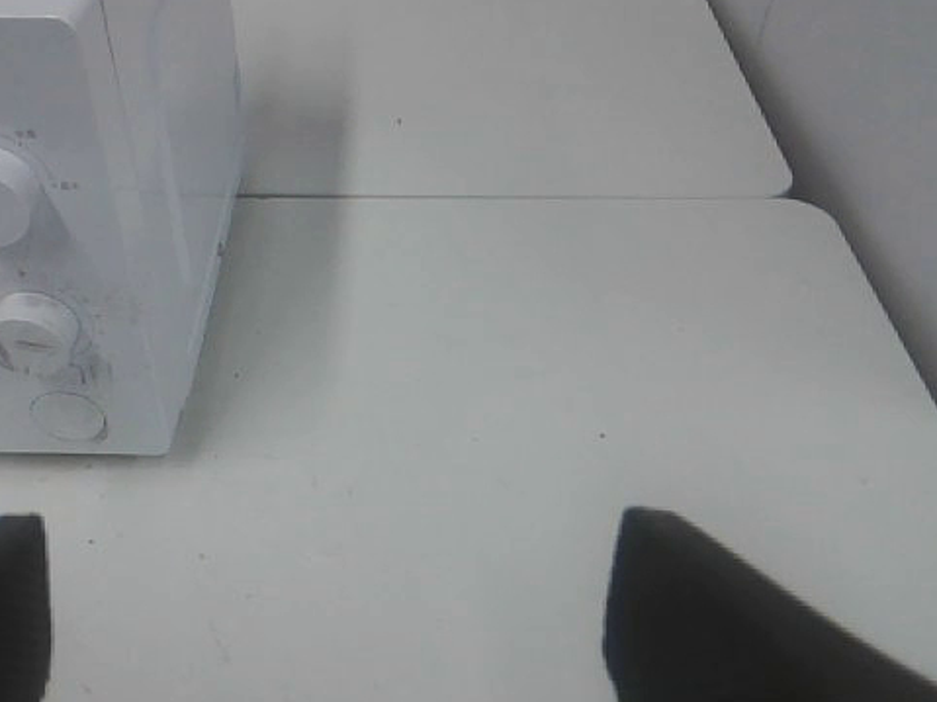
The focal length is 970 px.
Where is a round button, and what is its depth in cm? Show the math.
Location: (67, 415)
Opposite edges: (29, 412), (105, 421)
Span in pixels = √((105 − 29)² + (421 − 412)²) = 77 px
Physical span ≈ 3.7 cm
Depth = focal length × physical span / span in pixels = 970 × 3.7 / 77 = 46.6 cm
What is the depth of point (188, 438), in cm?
52.9
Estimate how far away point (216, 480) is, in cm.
50.7
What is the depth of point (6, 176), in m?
0.368
